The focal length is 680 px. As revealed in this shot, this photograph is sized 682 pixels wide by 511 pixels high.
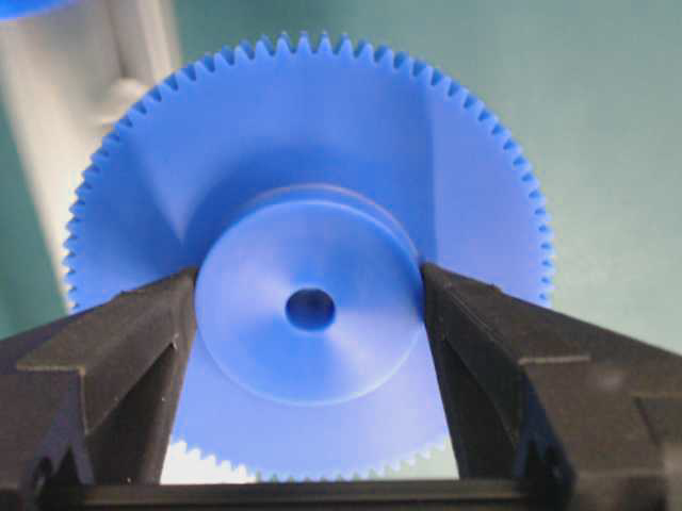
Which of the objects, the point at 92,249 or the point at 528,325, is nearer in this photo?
the point at 528,325

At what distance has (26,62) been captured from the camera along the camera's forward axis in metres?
0.273

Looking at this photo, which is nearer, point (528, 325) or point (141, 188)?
point (528, 325)

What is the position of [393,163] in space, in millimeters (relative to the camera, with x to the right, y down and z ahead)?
(16, -22, 168)

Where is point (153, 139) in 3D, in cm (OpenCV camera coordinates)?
(-4.2, -2.7, 16.5)

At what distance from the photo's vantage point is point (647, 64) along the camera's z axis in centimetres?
27.7

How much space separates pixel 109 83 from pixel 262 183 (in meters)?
0.140

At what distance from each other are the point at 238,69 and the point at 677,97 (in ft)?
0.685

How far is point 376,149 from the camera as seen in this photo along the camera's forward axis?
16.7 centimetres

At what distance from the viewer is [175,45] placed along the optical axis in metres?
0.272

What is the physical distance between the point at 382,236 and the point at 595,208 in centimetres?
18.2

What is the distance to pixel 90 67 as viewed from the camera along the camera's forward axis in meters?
0.274

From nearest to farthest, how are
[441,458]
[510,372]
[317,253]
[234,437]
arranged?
[510,372] < [317,253] < [234,437] < [441,458]

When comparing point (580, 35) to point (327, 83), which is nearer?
point (327, 83)

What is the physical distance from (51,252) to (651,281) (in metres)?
0.277

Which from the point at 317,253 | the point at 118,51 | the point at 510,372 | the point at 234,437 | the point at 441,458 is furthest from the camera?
the point at 441,458

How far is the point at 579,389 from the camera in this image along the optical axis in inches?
3.58

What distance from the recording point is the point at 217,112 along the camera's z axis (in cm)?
16.4

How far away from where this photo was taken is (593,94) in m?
0.282

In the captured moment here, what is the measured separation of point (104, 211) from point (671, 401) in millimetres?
134

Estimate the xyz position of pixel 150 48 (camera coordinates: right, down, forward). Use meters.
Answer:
(-0.068, -0.078, 0.259)

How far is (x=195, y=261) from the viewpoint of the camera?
0.175m

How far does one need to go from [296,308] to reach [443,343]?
39 millimetres
